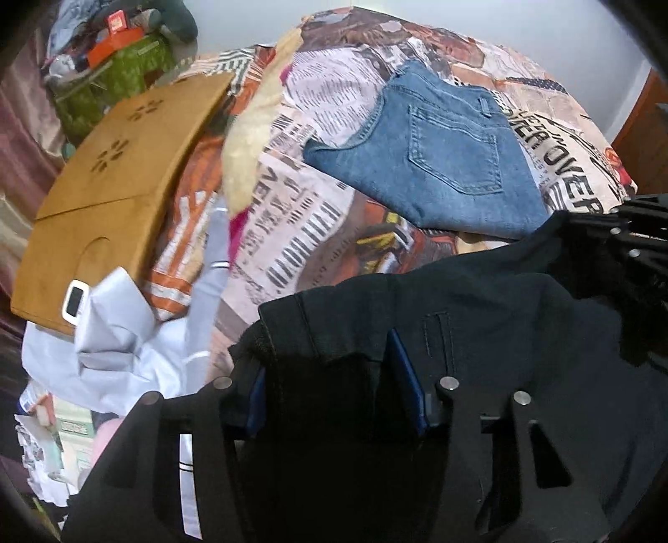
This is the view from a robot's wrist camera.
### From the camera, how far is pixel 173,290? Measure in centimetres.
22.3 centimetres

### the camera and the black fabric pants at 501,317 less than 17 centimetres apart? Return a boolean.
true

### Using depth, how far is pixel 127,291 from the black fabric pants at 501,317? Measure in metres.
0.270 metres

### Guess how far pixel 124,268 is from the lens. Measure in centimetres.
17.8 centimetres

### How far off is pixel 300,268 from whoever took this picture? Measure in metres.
0.154 metres

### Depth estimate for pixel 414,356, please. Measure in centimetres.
8.6 centimetres

